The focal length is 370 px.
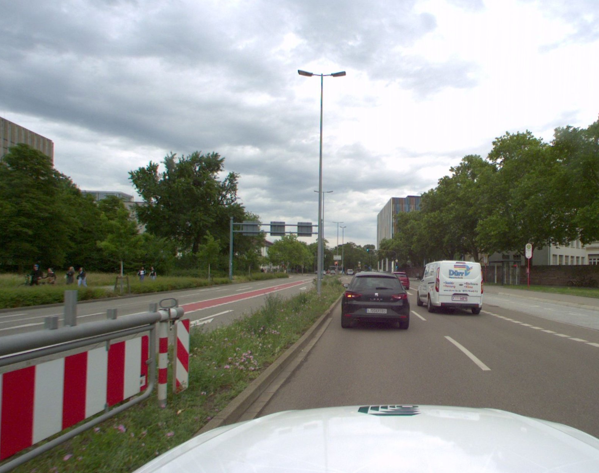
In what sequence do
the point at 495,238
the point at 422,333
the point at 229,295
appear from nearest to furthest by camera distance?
1. the point at 422,333
2. the point at 229,295
3. the point at 495,238

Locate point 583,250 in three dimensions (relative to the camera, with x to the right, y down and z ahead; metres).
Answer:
(49.62, 2.15, 55.55)

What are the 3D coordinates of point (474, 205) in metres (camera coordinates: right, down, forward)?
(21.86, -3.99, 43.02)

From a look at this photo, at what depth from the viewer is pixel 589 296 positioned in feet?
56.6

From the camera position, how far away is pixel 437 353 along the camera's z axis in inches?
239

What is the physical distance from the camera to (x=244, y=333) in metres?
7.10

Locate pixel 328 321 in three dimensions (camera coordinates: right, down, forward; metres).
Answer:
(0.85, 2.37, 10.32)

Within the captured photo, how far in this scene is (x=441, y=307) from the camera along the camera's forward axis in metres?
12.6

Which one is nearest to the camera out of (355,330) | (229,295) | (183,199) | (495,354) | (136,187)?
(495,354)

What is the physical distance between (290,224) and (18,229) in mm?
23948

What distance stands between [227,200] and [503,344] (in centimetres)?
5815

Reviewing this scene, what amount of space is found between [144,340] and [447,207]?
1892 inches

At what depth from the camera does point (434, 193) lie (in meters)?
49.8

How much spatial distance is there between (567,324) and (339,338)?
25.4 ft

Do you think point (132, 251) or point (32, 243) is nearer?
point (132, 251)

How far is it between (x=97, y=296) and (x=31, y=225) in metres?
14.6

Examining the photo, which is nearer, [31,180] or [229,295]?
[229,295]

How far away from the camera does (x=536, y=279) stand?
37.4m

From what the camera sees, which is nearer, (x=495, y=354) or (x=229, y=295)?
(x=495, y=354)

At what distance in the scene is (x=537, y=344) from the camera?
257 inches

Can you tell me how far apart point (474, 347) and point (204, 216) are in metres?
50.6

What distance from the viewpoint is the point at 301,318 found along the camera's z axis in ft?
30.1

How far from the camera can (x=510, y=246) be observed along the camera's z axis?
148ft
